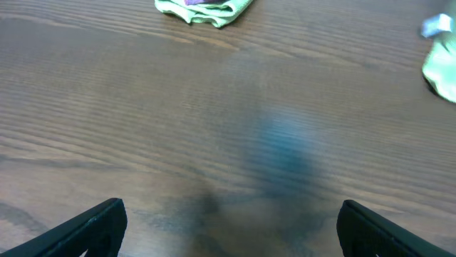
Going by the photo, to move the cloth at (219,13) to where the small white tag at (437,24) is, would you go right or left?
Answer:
Right.
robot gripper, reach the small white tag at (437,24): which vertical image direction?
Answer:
Up.
